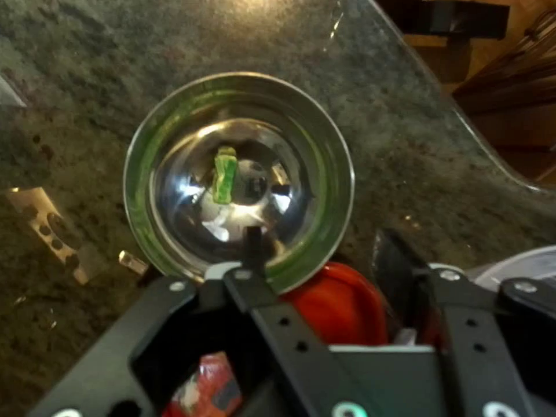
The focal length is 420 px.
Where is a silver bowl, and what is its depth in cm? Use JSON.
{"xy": [328, 174], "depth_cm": 22.6}
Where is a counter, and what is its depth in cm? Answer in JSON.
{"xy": [80, 75], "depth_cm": 28.1}
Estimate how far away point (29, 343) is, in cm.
31.7
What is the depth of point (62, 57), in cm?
28.1
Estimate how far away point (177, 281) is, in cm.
11.9
